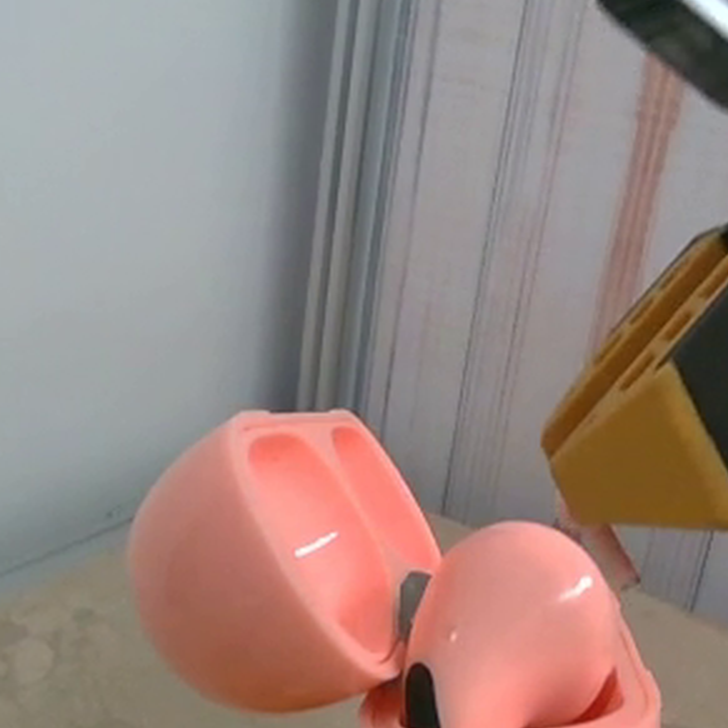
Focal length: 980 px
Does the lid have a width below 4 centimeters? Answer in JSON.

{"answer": true}

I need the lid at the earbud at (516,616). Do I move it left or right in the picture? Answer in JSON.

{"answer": "right"}

